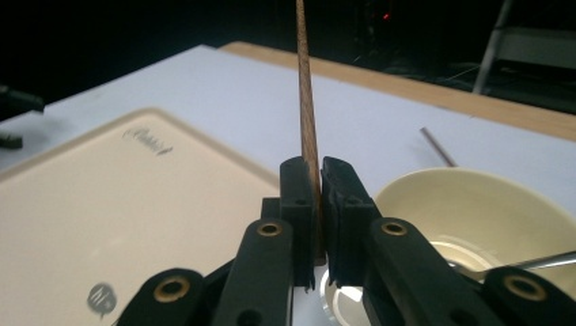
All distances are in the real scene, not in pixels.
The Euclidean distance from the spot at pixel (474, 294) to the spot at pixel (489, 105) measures 467 mm.
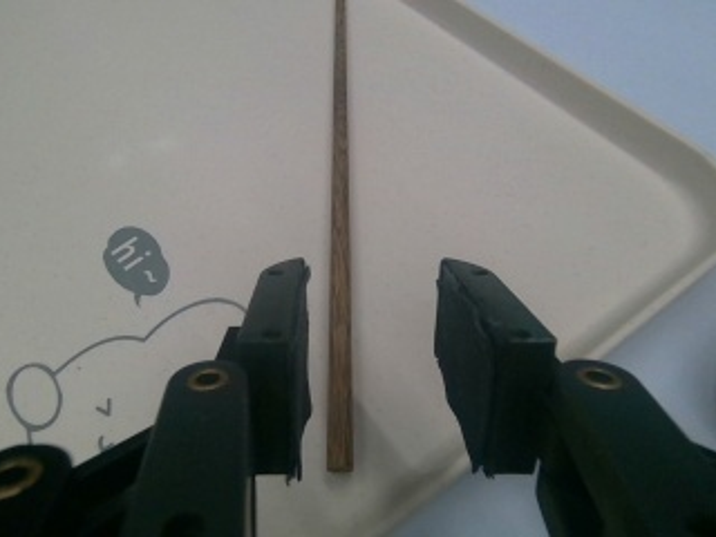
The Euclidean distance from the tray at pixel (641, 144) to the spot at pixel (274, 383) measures 177 mm.
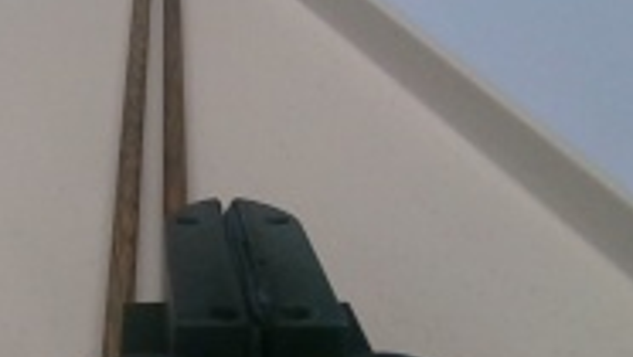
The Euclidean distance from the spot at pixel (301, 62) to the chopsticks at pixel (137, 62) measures 46 mm.
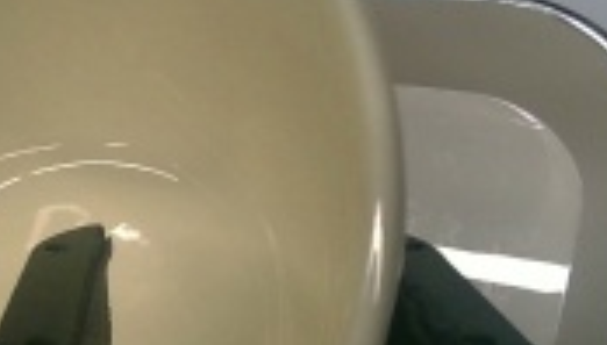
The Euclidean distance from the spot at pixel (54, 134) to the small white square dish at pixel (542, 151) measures 83 mm.
